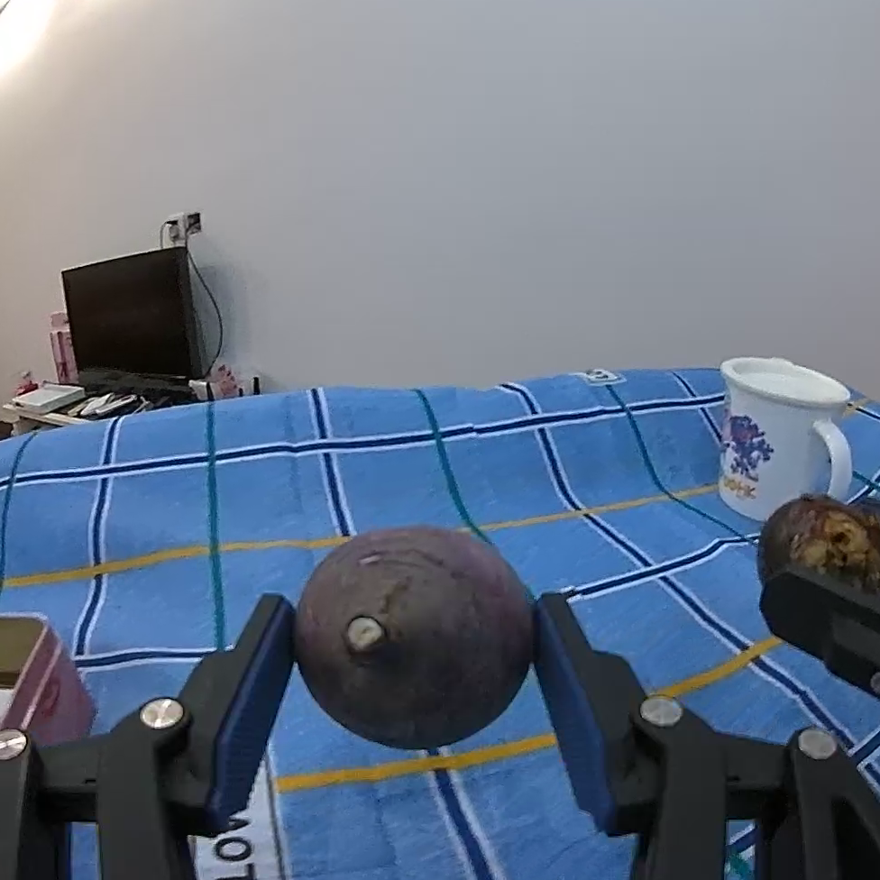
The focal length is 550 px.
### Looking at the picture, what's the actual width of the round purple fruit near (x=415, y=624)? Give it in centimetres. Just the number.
4.9

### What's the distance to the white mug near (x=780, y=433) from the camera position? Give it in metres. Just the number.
0.295

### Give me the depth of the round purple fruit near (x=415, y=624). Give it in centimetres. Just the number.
9.7

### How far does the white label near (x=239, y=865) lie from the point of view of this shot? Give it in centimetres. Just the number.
14.0

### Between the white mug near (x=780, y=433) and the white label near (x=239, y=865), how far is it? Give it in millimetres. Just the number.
364

